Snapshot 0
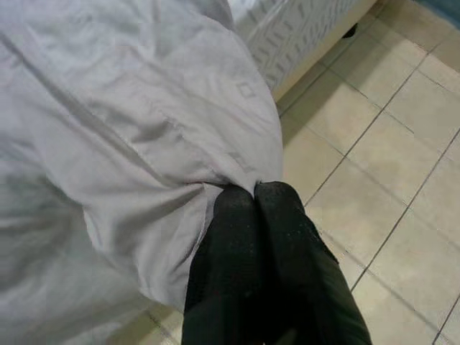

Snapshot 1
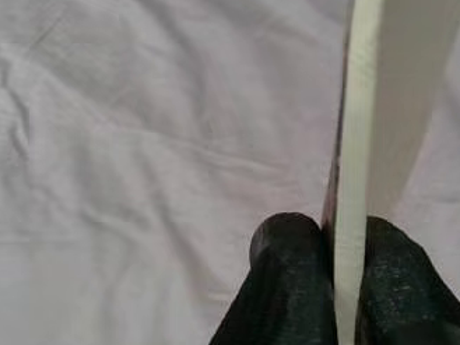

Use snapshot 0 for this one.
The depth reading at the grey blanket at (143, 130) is 0.112 metres.
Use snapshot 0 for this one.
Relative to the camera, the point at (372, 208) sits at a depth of 0.704 metres.
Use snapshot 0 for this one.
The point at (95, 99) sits 0.126 metres from the camera.
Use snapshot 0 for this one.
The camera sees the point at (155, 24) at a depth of 0.159 metres.
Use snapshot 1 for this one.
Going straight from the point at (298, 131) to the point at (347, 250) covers 0.460 metres.
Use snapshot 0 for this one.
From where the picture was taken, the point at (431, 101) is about 0.818 metres away.
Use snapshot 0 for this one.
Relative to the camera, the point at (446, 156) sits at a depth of 0.774 metres.
